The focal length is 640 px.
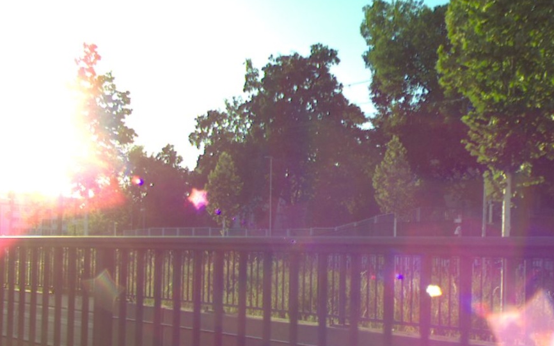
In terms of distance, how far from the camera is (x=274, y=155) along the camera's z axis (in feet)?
193

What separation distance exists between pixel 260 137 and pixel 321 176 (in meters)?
7.98

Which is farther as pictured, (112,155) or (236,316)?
(112,155)

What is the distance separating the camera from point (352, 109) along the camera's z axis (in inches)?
2812

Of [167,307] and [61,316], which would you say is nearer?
[167,307]

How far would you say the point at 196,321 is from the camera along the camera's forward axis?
9.87 m

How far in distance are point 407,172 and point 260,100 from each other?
128ft

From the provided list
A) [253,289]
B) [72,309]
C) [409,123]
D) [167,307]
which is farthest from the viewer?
[409,123]

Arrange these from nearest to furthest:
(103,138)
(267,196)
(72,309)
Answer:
(72,309) < (103,138) < (267,196)

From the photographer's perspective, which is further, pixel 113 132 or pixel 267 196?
pixel 267 196

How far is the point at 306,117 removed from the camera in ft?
198

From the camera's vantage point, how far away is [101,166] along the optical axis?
16.3 metres

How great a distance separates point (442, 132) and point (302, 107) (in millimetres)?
22375

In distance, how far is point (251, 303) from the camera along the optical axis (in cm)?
1141

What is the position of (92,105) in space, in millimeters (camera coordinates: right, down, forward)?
(-4592, -1626, 15976)

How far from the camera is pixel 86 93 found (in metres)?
15.5

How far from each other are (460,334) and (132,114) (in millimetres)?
10906

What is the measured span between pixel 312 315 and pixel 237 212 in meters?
24.8

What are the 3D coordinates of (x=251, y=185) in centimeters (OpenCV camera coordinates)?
(-238, 112, 6035)

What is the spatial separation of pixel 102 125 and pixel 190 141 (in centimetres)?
4966

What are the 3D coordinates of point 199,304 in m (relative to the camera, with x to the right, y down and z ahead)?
(-1.26, 2.06, 10.21)

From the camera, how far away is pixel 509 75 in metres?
8.70

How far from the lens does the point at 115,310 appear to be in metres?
11.3
